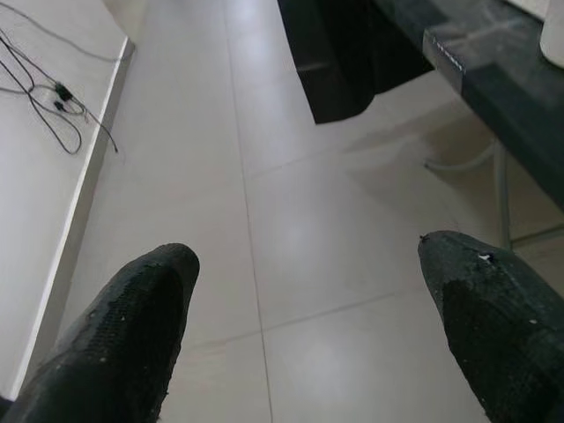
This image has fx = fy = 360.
[INFO] range to point (x=128, y=376): 0.061 m
[INFO] camera range to point (x=471, y=311): 0.073 m
[INFO] additional distance point (x=18, y=53) beyond point (x=508, y=326): 1.209 m
[INFO] depth to point (x=463, y=271): 0.076 m
[INFO] depth reading for point (x=260, y=204): 1.135 m
